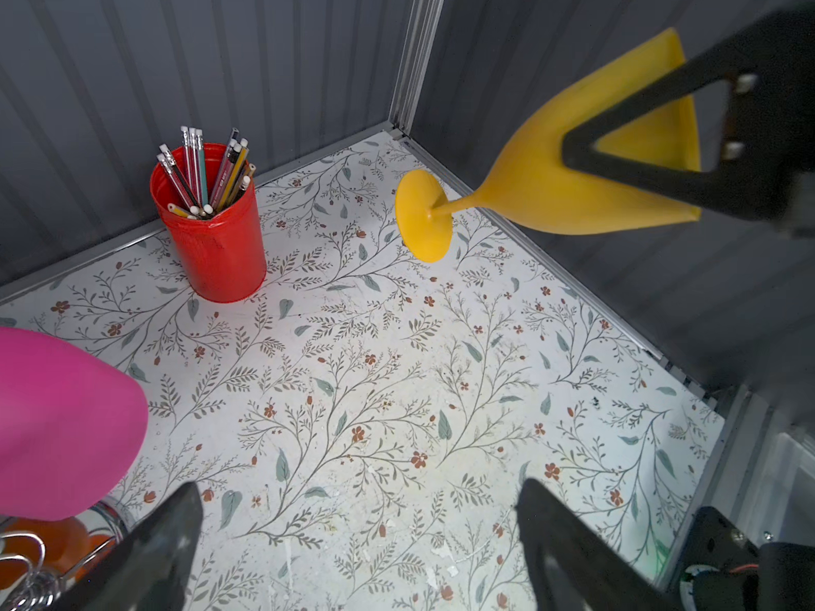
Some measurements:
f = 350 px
[INFO] the red cup seen at (217, 250) z distance from camera (centimetres): 38.1
[INFO] the red cup seen at (217, 250) left-right relation to gripper: left
